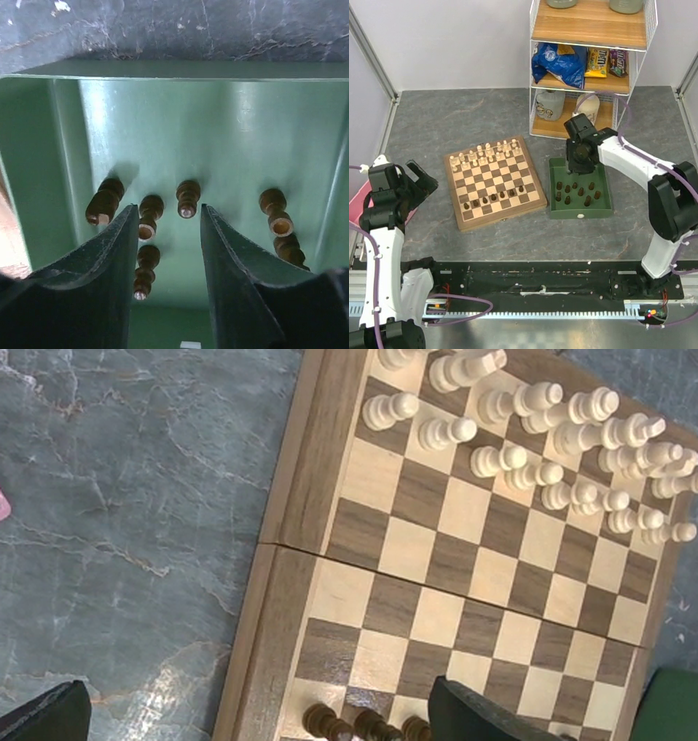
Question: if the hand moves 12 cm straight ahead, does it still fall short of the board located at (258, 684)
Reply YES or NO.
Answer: NO

